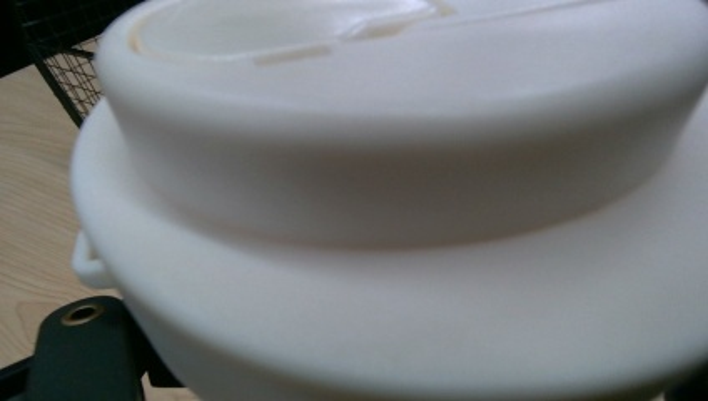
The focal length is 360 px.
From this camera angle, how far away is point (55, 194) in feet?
0.965

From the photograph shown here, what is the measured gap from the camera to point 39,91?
16.41 inches

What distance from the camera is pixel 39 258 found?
0.819 feet

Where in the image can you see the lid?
(401, 209)

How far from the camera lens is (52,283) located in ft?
0.774

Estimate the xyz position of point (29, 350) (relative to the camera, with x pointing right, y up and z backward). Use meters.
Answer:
(-0.184, -0.085, -0.206)

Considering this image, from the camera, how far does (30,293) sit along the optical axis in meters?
0.231

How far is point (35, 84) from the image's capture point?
0.428 metres

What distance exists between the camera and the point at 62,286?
234 mm

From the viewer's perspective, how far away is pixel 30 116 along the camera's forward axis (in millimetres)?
379

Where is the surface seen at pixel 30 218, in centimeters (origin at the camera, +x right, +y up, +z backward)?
(-24.7, -1.4, -27.6)
